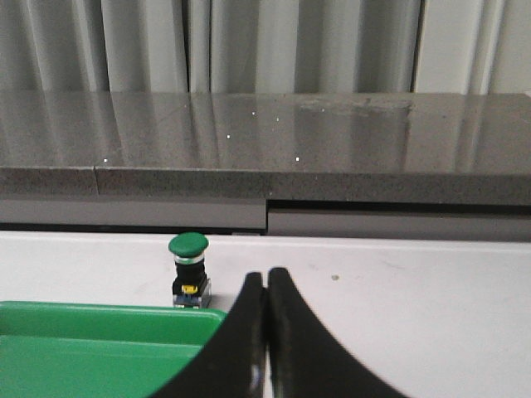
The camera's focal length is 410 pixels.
Tell me the width of the green cap at 188,245 in the real world. Tell me briefly.
The green cap at 188,245: about 0.037 m.
